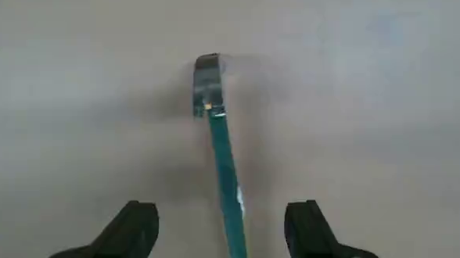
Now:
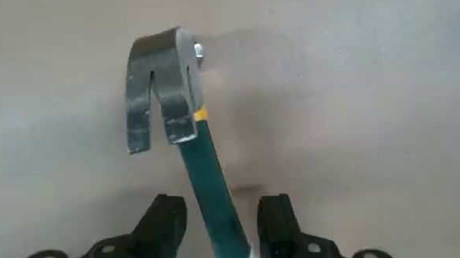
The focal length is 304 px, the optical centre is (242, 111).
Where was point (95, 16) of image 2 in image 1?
[163, 31]
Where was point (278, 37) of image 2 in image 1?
[276, 61]
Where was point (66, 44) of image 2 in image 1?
[141, 46]
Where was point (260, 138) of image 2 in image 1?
[256, 122]
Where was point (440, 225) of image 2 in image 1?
[359, 191]
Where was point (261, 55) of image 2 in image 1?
[264, 71]
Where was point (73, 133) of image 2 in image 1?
[138, 103]
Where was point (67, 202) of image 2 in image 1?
[127, 146]
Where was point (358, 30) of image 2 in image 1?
[326, 64]
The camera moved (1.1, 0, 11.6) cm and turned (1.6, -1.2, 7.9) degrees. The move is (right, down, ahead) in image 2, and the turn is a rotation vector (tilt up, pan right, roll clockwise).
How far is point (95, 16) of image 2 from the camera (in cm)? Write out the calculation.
Match in image 1: (163, 31)
Lens distortion: small
Without the rotation = (163, 31) rotated by (-1.6, 1.2, -7.9) degrees = (161, 51)
Shift in x = 161 - 95 = 66 px
Pixels from centre = 161 - 242 = -81 px
Depth = (focal length * move right - pixels from centre * move ahead) / shift = (304 * 1.1 - (-81) * 11.6) / 66 = (334.4 - (-939.6)) / 66 = 1274 / 66 = 19.3 cm
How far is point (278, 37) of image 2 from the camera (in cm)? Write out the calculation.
Match in image 1: (276, 61)
Lens distortion: small
Without the rotation = (276, 61) rotated by (-1.6, 1.2, -7.9) degrees = (276, 65)
Shift in y = 65 - 37 = 28 px
Pixels from centre = 65 - 111 = -46 px
Depth = (focal length * move down - pixels from centre * move ahead) / shift = (304 * 0 - (-46) * 11.6) / 28 = (0 - (-533.6)) / 28 = 533.6 / 28 = 19.1 cm
